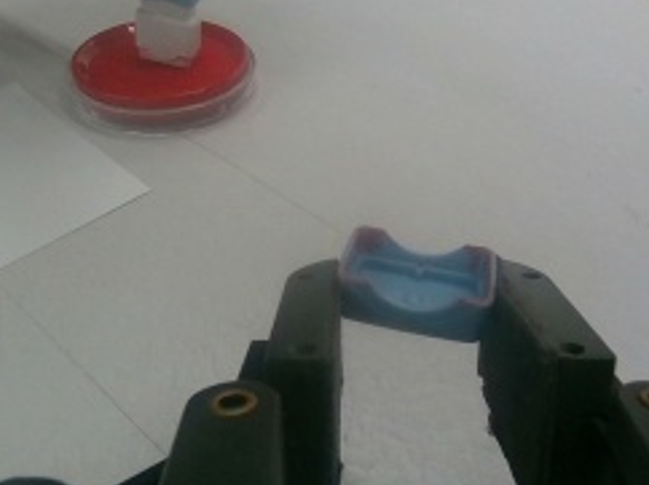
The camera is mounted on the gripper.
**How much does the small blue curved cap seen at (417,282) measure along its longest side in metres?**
approx. 0.022 m

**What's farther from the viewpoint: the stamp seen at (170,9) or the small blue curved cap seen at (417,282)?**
the stamp

